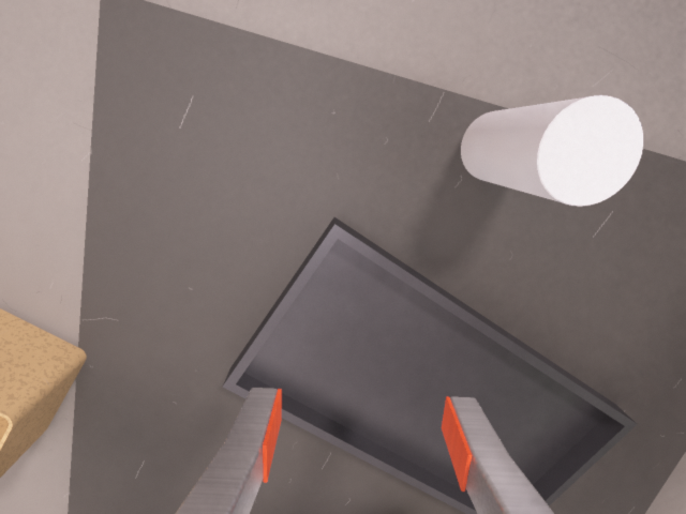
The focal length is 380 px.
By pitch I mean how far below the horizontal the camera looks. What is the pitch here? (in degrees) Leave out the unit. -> 72
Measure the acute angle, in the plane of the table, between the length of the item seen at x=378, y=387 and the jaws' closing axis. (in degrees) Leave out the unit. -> 32
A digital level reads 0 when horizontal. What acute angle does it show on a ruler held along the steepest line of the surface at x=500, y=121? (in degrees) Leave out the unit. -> 90
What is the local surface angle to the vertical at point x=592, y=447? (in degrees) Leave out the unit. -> 1
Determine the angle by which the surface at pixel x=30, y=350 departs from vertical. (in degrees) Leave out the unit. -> 0
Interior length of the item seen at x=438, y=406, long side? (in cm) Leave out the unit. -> 21.4
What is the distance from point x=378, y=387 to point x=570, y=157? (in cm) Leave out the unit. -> 16.5
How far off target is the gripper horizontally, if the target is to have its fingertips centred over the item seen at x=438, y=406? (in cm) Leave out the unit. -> 8.0
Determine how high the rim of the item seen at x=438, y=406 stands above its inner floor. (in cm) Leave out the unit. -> 1.3
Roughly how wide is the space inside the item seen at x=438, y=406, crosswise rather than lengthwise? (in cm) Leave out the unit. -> 10.2
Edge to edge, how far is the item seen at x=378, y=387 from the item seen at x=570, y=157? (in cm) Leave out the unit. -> 6.0
